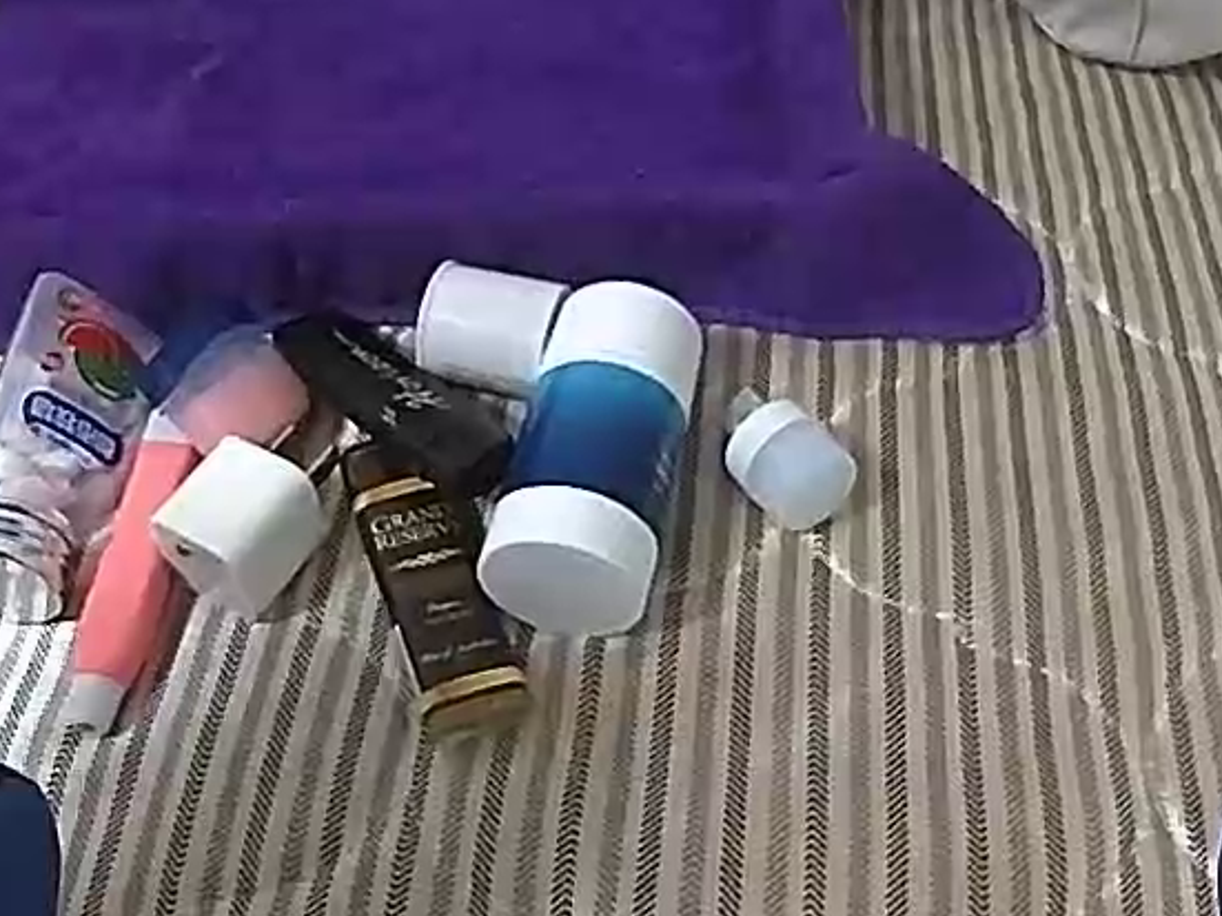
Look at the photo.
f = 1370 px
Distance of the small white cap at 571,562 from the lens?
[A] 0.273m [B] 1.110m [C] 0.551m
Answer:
[A]
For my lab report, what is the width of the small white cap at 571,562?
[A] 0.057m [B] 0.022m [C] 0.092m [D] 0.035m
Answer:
[D]
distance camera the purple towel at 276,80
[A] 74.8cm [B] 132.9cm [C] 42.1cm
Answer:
[C]
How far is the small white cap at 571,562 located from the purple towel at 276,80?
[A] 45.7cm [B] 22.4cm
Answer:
[B]
